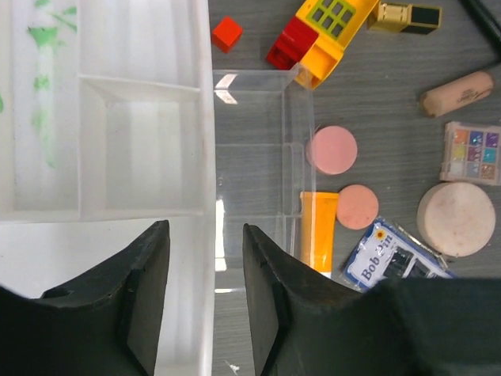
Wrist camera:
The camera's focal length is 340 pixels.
If I tell a helper to swap the yellow-and-red toy brick at [325, 36] with the colourful palette, in which direction would they carry the colourful palette across the image, left or right?
Answer: Left
If the round pink compact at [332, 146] and the colourful palette are sorted by x with reverse=False, which ends up last, the round pink compact or the colourful palette?
Answer: The colourful palette
If the gripper needs to retreat from the round pink compact, does it go right or left from the camera's viewpoint?
Answer: Left
Suppose a camera move to centre the white organizer at [132, 134] is too large. Which side of centre will the white organizer at [132, 134] end up on, left or right?
Answer: Right
In a top-to-bottom list of what's in the photo, would the yellow-and-red toy brick at [325, 36] be placed after the colourful palette?
Answer: No
